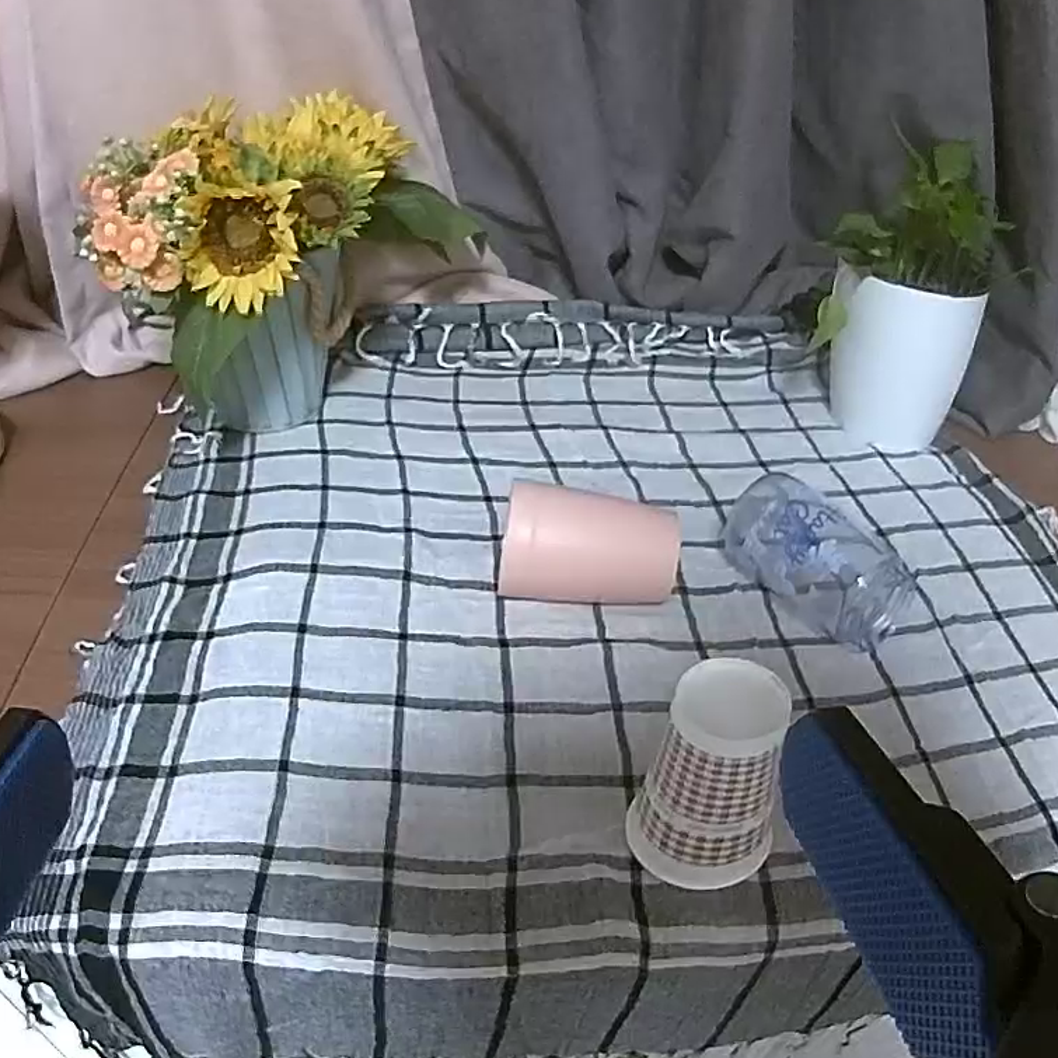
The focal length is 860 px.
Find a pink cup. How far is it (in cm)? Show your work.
Location: (587, 547)
Opposite edges: (502, 537), (679, 558)
Apparent size = sqrt((679 - 502)**2 + (558 - 537)**2) = 178 px
Actual size ~ 10.8 cm
Depth = focal length * actual size / apparent size = 860 * 10.8 / 178 = 52.2 cm
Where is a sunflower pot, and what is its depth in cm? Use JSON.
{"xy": [255, 262], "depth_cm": 57.3}
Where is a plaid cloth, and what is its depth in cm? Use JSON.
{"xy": [367, 754], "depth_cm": 43.2}
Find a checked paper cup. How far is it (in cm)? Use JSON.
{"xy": [711, 775], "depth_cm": 32.6}
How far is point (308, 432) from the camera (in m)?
0.725
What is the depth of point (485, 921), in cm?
34.5
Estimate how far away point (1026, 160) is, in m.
0.592
